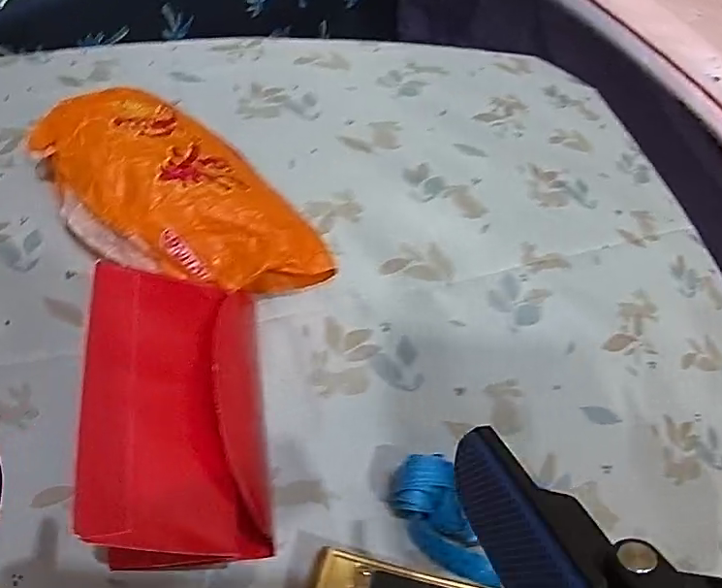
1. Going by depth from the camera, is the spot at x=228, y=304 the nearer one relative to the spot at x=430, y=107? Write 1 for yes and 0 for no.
1
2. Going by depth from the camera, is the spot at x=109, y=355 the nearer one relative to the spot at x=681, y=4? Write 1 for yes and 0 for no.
1
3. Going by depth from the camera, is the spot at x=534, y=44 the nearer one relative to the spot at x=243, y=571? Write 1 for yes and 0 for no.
0
